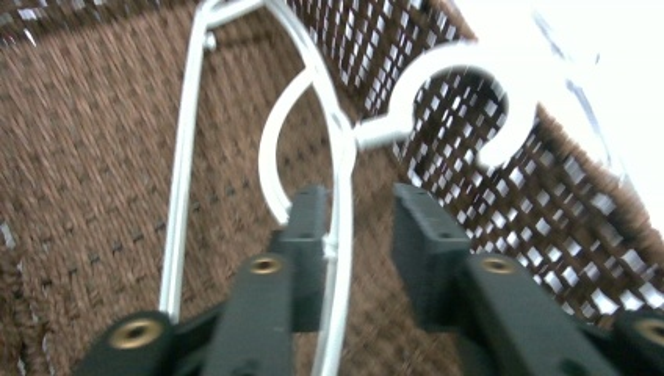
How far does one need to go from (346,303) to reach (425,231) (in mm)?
148

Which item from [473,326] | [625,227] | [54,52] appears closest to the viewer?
[473,326]

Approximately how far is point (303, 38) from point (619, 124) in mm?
353

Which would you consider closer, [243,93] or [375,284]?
[375,284]

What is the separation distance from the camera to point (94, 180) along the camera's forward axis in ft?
0.678

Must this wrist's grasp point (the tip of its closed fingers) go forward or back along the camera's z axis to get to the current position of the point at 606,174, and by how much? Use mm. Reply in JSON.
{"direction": "forward", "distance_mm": 33}

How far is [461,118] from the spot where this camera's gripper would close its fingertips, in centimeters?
11.6

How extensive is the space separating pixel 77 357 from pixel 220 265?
0.263 feet

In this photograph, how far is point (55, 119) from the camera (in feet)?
0.711

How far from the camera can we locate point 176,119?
0.774ft

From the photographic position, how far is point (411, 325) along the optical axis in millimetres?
218

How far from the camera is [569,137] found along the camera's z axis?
15.3 cm

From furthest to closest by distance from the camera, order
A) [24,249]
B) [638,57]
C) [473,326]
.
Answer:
1. [638,57]
2. [24,249]
3. [473,326]

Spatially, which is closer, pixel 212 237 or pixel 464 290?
pixel 464 290

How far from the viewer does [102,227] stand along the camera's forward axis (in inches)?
7.75

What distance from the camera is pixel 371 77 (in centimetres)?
24.4

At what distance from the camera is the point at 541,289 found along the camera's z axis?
63 mm

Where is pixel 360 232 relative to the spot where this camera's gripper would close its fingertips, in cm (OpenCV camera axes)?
(1.1, 2.3, 12.4)

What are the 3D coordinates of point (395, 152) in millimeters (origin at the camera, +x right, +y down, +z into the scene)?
(49, -28, 264)

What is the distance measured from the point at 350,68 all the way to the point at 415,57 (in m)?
0.070

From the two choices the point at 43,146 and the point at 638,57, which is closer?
the point at 43,146

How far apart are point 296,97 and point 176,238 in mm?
138

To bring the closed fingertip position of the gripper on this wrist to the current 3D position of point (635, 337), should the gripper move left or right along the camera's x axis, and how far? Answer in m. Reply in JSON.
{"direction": "right", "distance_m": 0.040}

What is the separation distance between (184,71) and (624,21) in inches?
22.57

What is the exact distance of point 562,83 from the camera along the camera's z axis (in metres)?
0.373

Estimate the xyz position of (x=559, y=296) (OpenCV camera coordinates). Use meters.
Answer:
(0.121, 0.058, 0.180)

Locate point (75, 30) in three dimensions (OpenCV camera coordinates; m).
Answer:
(-0.187, -0.115, 0.246)
